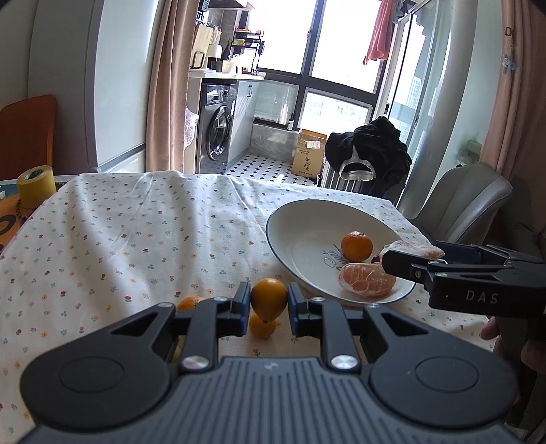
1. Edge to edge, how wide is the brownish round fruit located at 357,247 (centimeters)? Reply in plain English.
A grasp on the brownish round fruit located at 357,247 requires a jaw opening of about 4 centimeters.
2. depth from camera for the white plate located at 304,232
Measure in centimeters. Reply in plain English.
The range from the camera to the white plate located at 304,232 is 36 centimeters.
